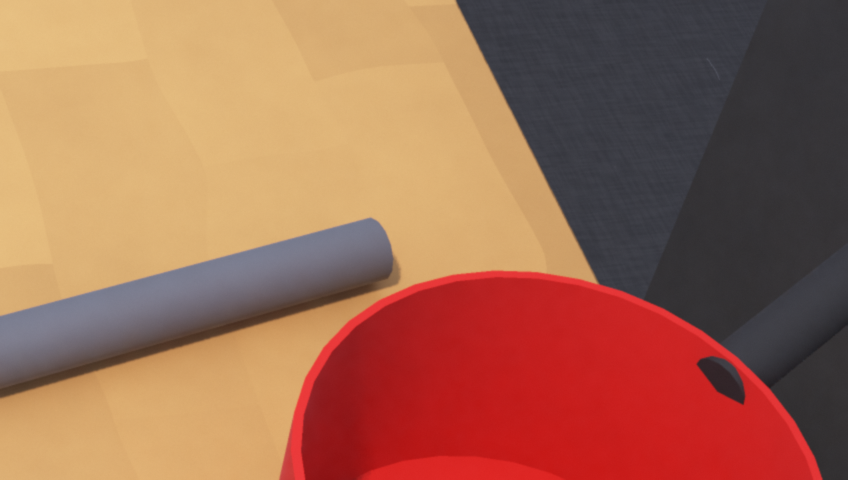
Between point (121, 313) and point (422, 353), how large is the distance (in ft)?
0.37

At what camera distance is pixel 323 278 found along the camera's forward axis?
0.81 meters

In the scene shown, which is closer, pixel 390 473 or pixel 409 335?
pixel 409 335

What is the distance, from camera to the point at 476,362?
2.440ft

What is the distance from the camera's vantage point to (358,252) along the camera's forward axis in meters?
0.81

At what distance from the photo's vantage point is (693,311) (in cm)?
122.9

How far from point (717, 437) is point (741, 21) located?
167.6 cm

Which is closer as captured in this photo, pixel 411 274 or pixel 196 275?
pixel 196 275

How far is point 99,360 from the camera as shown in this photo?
2.522ft

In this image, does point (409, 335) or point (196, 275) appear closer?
point (409, 335)

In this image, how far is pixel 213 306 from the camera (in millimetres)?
783

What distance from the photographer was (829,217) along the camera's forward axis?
1.09 meters

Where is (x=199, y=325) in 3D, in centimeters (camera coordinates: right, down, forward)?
(-8.1, 3.1, 78.3)

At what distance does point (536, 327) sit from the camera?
28.93 inches

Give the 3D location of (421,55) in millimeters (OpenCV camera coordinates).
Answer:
(-1, -80, 940)

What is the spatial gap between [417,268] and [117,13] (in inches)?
7.08

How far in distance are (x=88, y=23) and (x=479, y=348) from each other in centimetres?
26.5

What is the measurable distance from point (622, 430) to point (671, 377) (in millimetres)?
35

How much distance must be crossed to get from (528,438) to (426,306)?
86 mm

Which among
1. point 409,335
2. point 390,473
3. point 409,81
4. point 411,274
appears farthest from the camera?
point 409,81

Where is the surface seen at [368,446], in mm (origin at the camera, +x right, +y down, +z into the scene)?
(-19, 72, 752)

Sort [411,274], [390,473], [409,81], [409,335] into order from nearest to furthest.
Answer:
[409,335] → [390,473] → [411,274] → [409,81]

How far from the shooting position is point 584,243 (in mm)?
2054
